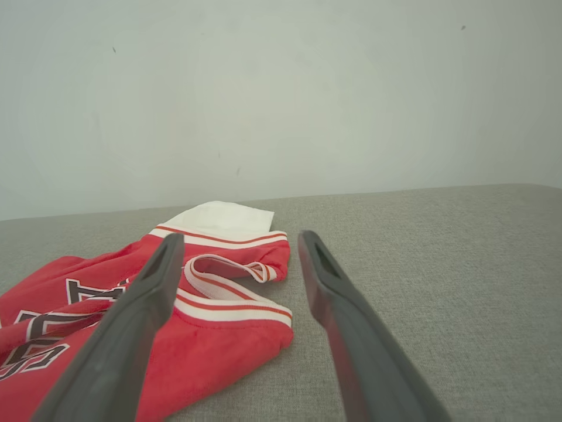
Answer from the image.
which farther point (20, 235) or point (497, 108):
point (497, 108)
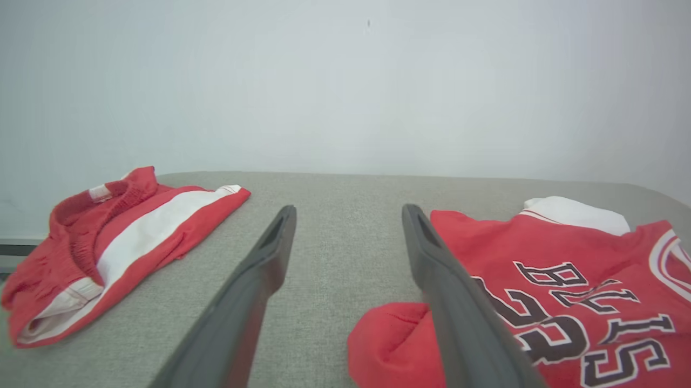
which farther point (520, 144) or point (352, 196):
point (520, 144)
